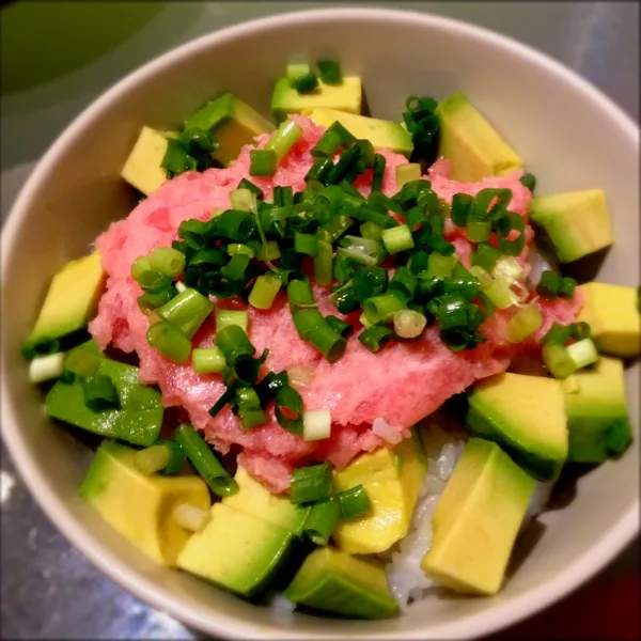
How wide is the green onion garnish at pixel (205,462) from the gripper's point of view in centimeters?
0.5 cm
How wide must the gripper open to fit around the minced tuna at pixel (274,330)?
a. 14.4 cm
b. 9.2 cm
b.
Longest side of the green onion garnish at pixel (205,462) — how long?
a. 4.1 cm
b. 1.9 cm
b.
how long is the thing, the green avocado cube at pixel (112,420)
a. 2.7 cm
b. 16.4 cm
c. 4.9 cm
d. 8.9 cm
a.
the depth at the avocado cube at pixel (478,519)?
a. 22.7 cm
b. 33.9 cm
a.
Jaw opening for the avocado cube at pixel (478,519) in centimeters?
1.8 cm
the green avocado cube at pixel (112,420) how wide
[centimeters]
1.7 cm
